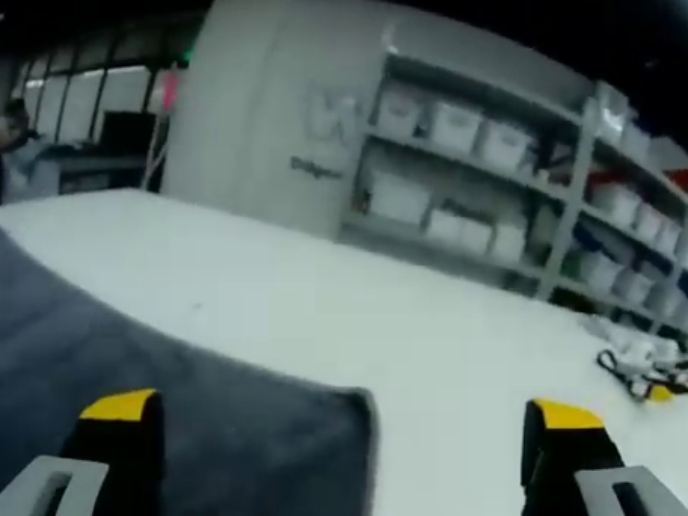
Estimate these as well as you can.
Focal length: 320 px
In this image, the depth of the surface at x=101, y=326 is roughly 27 cm.
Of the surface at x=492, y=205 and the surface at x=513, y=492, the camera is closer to the surface at x=513, y=492.
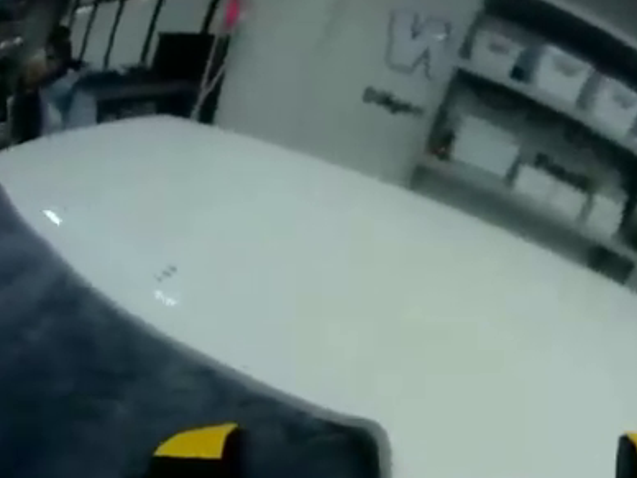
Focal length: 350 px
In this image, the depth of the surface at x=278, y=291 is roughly 33 cm.
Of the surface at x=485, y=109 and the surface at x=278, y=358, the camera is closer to the surface at x=278, y=358.
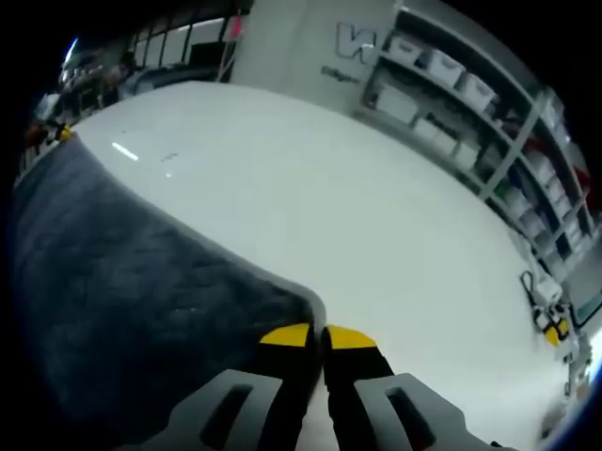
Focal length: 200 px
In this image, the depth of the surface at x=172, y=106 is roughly 33 cm.
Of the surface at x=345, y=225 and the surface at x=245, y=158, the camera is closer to the surface at x=345, y=225.
